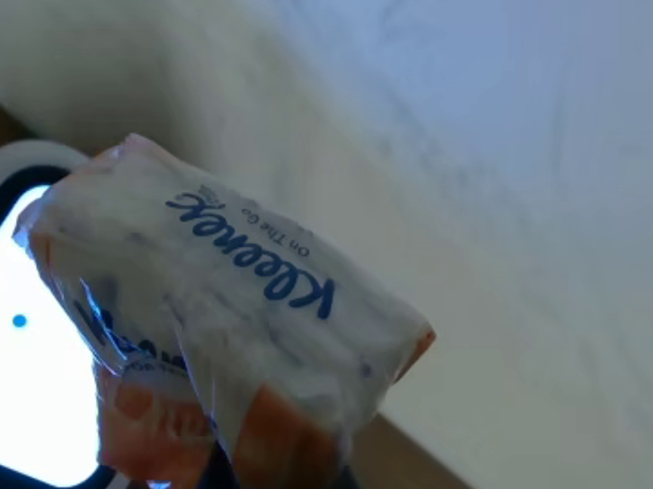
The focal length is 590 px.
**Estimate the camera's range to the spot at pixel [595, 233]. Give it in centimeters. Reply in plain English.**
22.2 cm, roughly.

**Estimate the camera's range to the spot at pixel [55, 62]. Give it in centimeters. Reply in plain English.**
20.9 cm, roughly.

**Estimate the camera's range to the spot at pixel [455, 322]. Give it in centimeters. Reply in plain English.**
28.3 cm, roughly.

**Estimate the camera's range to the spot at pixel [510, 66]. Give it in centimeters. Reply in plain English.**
17.8 cm, roughly.

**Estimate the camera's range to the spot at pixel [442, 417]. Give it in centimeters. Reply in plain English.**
36.6 cm, roughly.

